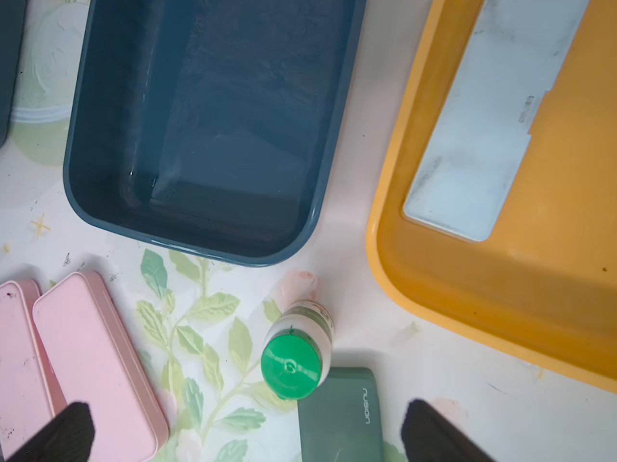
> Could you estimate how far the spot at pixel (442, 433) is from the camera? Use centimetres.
8.5
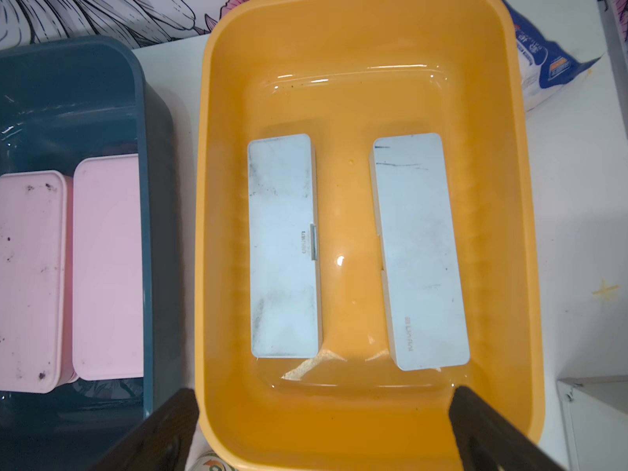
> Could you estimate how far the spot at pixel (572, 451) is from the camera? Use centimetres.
21.0
